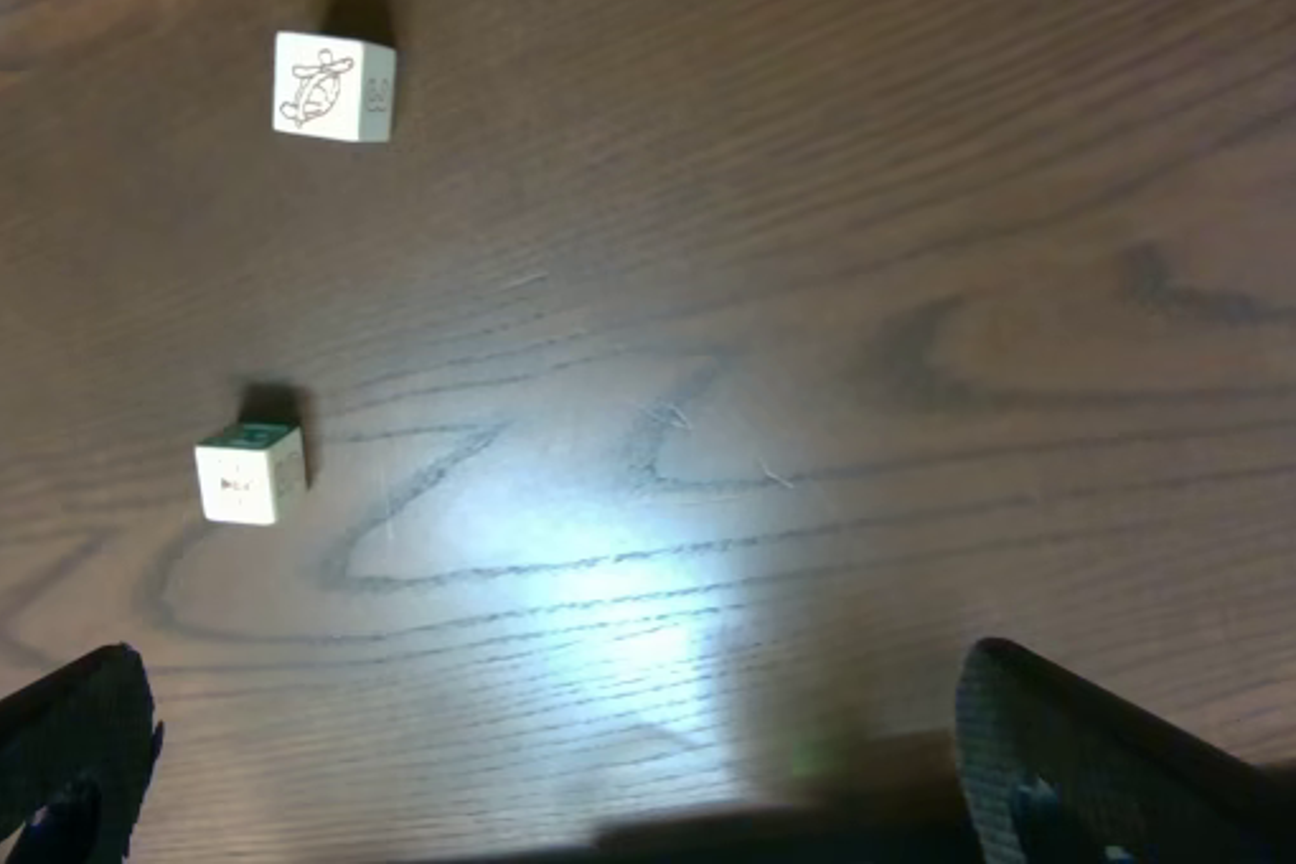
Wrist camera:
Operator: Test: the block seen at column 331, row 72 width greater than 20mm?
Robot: yes
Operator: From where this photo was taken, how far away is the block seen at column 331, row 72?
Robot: From where the picture was taken, the block seen at column 331, row 72 is about 25.6cm away.
